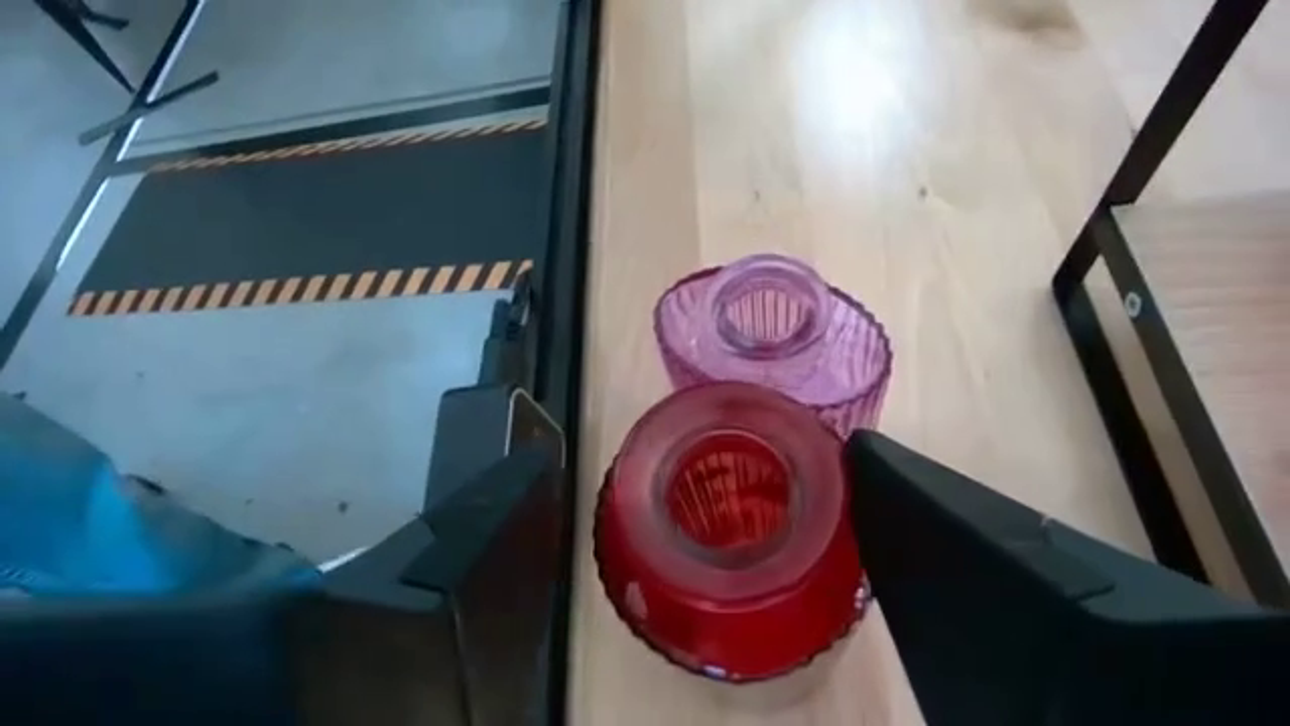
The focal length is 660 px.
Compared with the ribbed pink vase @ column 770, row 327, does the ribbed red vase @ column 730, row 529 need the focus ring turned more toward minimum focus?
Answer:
yes
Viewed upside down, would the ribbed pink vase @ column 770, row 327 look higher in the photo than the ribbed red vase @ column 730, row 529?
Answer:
no
